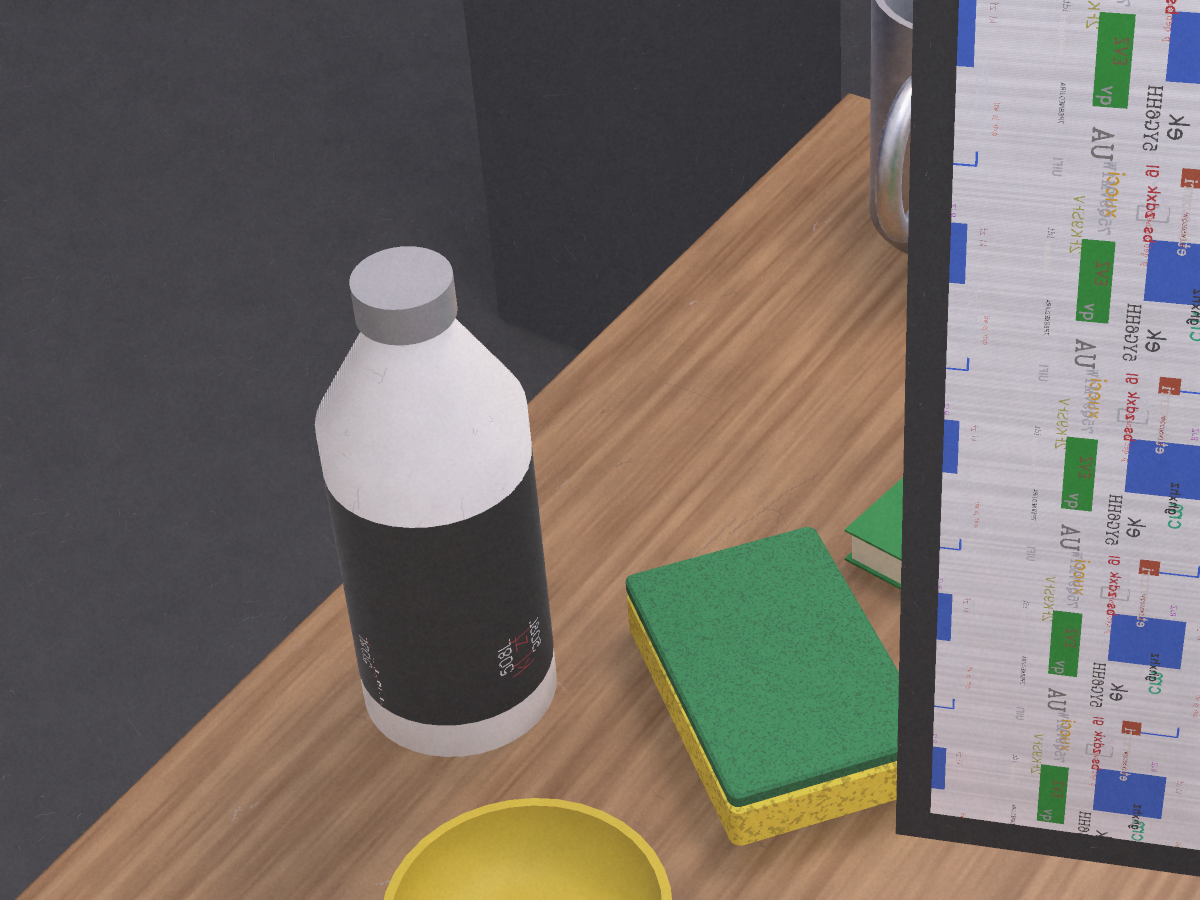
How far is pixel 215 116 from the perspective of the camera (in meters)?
2.592

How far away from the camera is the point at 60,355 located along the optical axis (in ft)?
7.575

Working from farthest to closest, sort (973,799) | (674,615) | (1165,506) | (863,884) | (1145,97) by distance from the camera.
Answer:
(674,615), (863,884), (973,799), (1165,506), (1145,97)

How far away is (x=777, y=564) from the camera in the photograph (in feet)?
2.734

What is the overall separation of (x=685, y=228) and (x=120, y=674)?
0.619 m

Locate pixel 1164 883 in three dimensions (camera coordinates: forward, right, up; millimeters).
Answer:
(756, 170, -130)

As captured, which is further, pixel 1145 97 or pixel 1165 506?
pixel 1165 506

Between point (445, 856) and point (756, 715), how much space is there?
106 millimetres

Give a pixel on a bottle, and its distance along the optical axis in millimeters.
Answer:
(435,517), 743 millimeters

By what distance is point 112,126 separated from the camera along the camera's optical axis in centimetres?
259.0

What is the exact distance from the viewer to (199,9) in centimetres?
275.3

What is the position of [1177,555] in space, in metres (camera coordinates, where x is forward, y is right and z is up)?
(0.572, 0.131, -0.024)

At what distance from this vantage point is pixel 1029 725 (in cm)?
62.0

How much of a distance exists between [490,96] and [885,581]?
4.365 feet

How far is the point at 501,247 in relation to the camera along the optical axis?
7.350ft

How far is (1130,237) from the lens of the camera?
1.698ft

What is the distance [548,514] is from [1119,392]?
1.235ft

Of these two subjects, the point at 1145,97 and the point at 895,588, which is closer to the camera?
the point at 1145,97
